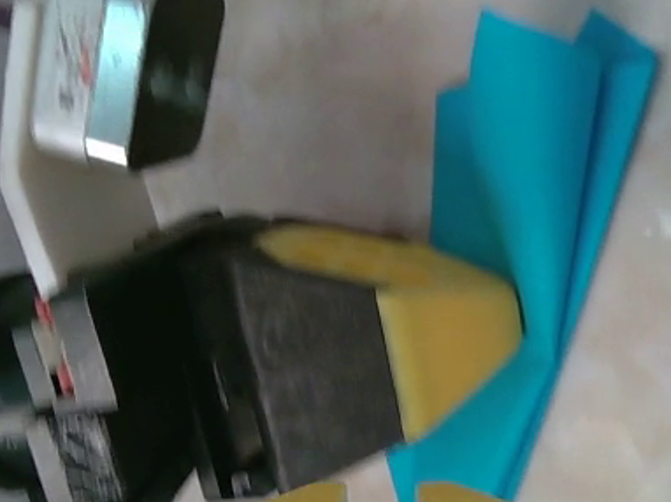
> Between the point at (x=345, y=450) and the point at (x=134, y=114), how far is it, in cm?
approximately 8.1cm
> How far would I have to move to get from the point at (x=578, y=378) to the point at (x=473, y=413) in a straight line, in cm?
approximately 3.1cm
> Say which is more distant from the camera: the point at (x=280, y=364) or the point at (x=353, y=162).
the point at (x=353, y=162)
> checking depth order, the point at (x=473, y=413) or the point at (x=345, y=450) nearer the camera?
the point at (x=345, y=450)
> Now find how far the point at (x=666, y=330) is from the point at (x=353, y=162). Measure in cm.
approximately 11.7cm
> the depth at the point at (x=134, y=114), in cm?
approximately 13.7cm
